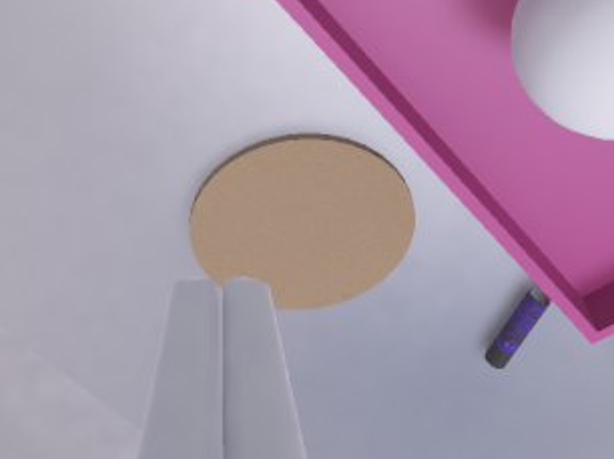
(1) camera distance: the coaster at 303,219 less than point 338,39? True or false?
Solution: False
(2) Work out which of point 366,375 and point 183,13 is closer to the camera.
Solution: Point 183,13.
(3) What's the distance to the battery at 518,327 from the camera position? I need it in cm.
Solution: About 44.9 cm from the camera.
